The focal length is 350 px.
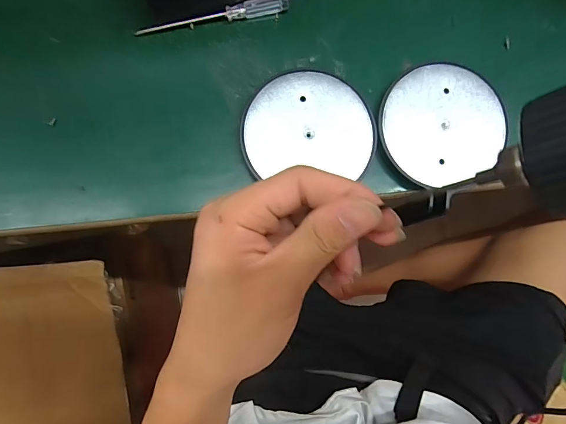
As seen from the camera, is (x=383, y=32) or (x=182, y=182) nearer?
(x=182, y=182)

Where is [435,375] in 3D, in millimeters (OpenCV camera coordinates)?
(179, 195, 406)

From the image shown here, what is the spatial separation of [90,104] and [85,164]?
45mm

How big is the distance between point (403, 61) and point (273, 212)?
199 mm

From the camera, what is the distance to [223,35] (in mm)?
273

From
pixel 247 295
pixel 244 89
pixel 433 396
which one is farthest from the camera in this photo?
pixel 433 396

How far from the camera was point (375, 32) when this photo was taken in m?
0.29

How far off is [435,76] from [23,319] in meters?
0.36

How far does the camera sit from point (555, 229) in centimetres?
48.9

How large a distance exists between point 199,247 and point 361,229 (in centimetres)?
7.3

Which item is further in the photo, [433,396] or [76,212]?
[433,396]

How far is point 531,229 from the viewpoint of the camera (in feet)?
1.65

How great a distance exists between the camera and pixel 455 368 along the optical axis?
420mm

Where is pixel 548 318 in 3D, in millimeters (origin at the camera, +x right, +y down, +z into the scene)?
(331, 134, 442)

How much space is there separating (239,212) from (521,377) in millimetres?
459

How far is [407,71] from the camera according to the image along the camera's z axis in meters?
0.28

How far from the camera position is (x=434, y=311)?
474 mm

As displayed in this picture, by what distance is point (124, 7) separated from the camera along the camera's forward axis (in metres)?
0.27

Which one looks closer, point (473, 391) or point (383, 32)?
point (383, 32)

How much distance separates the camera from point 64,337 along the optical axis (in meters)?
0.27

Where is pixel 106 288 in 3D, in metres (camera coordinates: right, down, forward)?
(-0.174, 0.075, 0.328)

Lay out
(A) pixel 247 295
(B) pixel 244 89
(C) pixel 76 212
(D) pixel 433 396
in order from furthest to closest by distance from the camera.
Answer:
1. (D) pixel 433 396
2. (B) pixel 244 89
3. (C) pixel 76 212
4. (A) pixel 247 295
